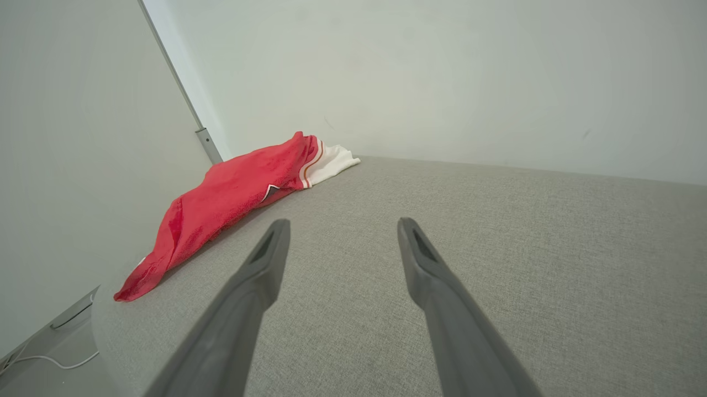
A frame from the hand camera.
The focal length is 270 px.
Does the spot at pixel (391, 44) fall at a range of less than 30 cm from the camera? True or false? False
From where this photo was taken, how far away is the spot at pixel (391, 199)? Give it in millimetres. 350 mm
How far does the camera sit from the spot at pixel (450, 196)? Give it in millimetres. 329 mm
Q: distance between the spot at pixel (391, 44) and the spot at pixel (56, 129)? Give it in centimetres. 91.8 cm
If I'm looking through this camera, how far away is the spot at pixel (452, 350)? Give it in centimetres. 6.2 cm
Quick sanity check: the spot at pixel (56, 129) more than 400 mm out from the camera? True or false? True
